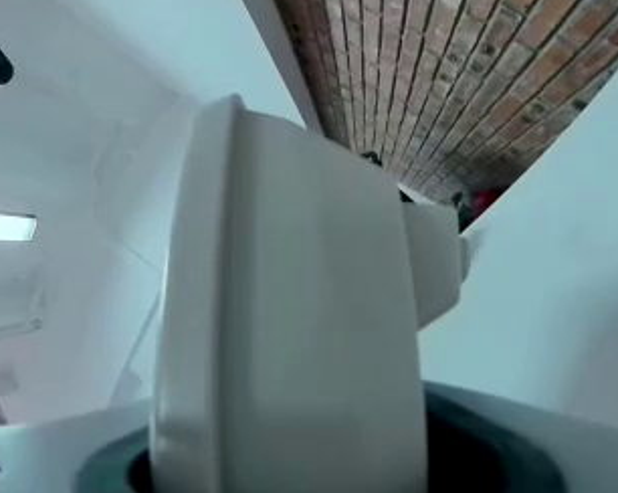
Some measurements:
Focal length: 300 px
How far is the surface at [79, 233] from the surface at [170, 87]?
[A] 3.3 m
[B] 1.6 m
B
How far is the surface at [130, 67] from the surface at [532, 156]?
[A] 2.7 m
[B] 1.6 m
A
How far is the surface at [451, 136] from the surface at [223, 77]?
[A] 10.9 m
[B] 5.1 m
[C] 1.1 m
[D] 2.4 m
C
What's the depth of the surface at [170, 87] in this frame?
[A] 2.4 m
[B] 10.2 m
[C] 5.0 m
A
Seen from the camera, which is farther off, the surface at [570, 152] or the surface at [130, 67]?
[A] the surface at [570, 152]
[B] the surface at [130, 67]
B
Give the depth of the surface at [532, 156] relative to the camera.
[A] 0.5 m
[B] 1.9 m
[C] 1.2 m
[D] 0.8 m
D
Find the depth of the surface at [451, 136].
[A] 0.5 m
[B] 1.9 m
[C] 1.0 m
C
